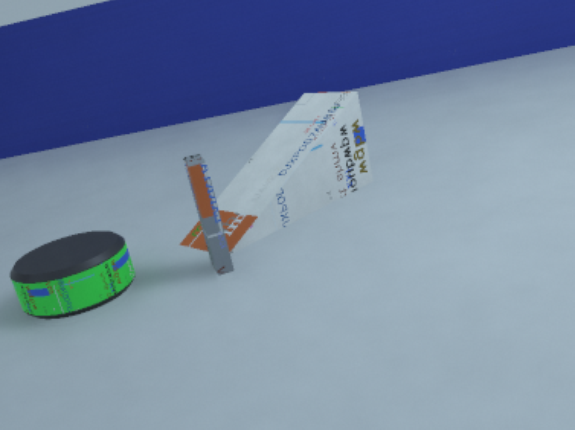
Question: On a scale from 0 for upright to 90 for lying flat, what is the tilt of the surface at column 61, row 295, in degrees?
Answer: Approximately 0 deg.

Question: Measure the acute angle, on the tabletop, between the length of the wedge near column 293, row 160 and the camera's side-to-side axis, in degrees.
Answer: Approximately 43 deg.

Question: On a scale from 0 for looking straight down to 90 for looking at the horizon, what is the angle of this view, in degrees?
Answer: Approximately 72 deg.

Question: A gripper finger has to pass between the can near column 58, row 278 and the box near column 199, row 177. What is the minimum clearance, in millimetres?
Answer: Approximately 57 mm.

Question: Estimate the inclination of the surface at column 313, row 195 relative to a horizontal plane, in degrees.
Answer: Approximately 90 deg.

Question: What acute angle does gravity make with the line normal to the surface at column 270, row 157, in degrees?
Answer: Approximately 25 deg.

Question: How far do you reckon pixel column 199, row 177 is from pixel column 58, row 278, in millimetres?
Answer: Approximately 117 mm.

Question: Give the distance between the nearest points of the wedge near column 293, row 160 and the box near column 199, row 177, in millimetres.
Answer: Approximately 4 mm.

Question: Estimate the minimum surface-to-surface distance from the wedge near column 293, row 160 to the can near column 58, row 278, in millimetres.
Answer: Approximately 52 mm.

